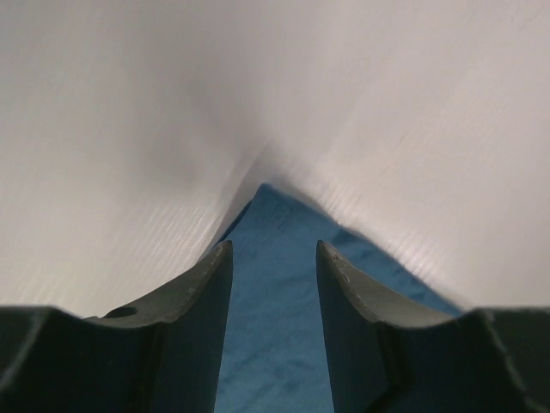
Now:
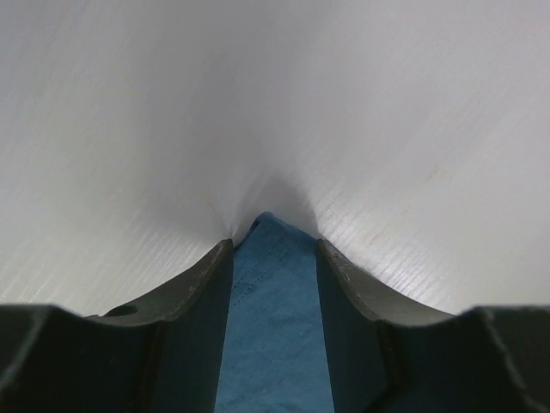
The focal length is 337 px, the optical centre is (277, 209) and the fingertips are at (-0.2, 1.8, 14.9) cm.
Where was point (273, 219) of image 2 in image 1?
[270, 189]
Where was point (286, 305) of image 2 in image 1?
[287, 266]
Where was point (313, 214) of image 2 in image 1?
[303, 179]
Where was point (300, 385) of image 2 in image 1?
[306, 342]
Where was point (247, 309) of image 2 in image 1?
[251, 273]
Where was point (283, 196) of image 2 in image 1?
[275, 164]
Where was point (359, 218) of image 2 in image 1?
[344, 180]
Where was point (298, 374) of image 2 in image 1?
[303, 331]
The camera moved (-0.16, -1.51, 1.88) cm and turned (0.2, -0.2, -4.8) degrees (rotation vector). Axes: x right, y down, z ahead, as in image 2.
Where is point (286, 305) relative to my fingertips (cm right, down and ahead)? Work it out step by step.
In image 1: (287, 266)
Lens distortion: small
Corrected for the turn = (287, 266) rotated by (-0.2, 0.2, 4.8) degrees = (283, 268)
Disparity in y = 268 - 305 = -37 px
Pixels from centre = 268 - 209 = 59 px
Depth = (focal length × move down - pixels from centre × move ahead) / disparity = (337 × (-1.51) - 59 × 1.88) / (-37) = (-508.87 - 110.92) / (-37) = -619.79 / (-37) = 16.8 cm
Right of the camera = (x - centre x) × depth / focal length = (286 - 277) × 16.8 / 337 = 0.4 cm
Down from the camera = (y - centre y) × depth / focal length = (305 - 209) × 16.8 / 337 = 4.8 cm
Offset = (right, down, depth) - fingertips = (0.4, 4.8, 16.8) - (-0.2, 1.8, 14.9) = (0.6, 3.0, 1.9) cm
Between the fingers? no
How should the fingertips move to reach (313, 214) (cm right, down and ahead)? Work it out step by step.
In image 1: (303, 179)
Lens distortion: small
Corrected for the turn = (303, 179) rotated by (-0.2, 0.2, 4.8) degrees = (307, 183)
Disparity in y = 183 - 214 = -31 px
Pixels from centre = 183 - 209 = -26 px
Depth = (focal length × move down - pixels from centre × move ahead) / disparity = (337 × (-1.51) - (-26) × 1.88) / (-31) = (-508.87 - (-48.88)) / (-31) = -459.99 / (-31) = 14.8 cm
Right of the camera = (x - centre x) × depth / focal length = (313 - 277) × 14.8 / 337 = 1.6 cm
Down from the camera = (y - centre y) × depth / focal length = (214 - 209) × 14.8 / 337 = 0.2 cm
Offset = (right, down, depth) - fingertips = (1.6, 0.2, 14.8) - (-0.2, 1.8, 14.9) = (1.8, -1.6, -0.1) cm
Between the fingers? maybe
